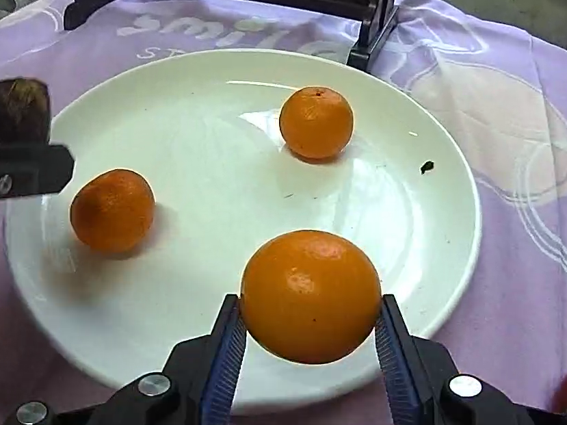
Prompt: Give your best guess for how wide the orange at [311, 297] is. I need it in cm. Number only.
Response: 4

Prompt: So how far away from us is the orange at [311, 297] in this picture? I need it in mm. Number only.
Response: 103

